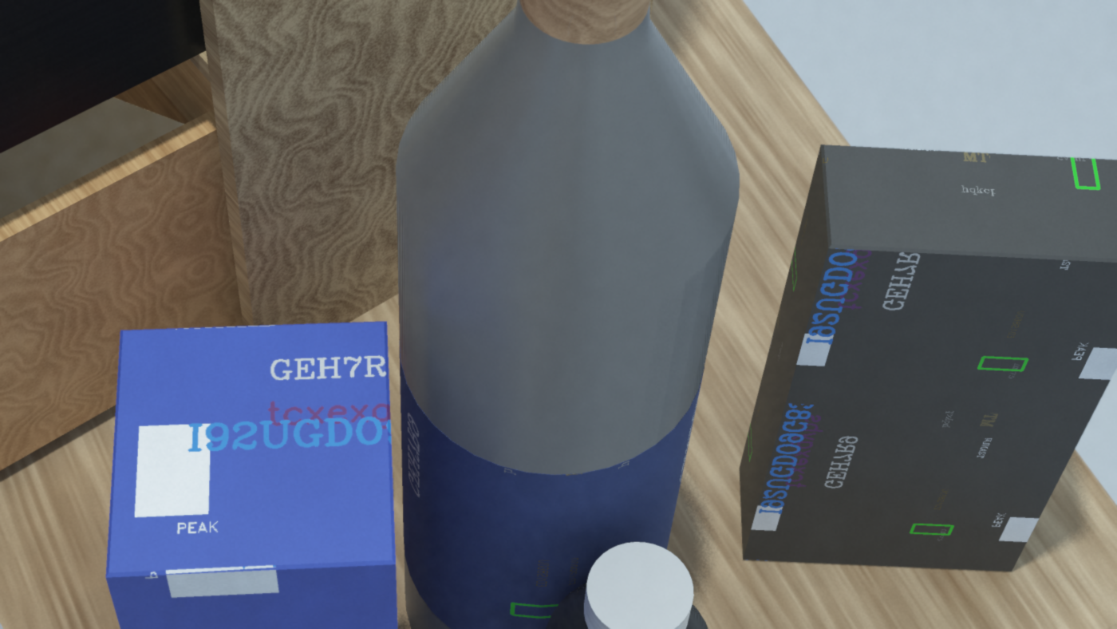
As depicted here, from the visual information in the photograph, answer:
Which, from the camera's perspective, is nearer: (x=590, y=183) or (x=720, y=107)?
(x=590, y=183)

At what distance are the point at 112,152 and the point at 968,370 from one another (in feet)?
1.12

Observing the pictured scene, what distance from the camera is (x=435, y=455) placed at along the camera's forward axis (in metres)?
0.56

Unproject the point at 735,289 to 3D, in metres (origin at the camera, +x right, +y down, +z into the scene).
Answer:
(0.070, -0.010, 0.769)

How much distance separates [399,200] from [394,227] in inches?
9.17

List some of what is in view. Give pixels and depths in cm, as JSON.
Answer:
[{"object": "box", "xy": [931, 357], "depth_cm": 59.2}]

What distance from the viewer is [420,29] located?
649 millimetres

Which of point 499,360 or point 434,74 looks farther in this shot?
point 434,74

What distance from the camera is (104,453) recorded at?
0.71 meters

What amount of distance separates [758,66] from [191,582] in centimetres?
44.5

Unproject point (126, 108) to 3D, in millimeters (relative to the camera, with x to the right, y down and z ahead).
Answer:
(-168, -80, 761)

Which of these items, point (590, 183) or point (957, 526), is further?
point (957, 526)

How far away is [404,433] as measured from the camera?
1.905 ft

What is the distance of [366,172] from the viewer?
68.7 cm

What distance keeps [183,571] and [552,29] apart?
0.506 feet

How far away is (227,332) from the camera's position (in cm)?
50.2

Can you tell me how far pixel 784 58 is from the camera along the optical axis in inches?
33.19

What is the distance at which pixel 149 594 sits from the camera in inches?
18.48
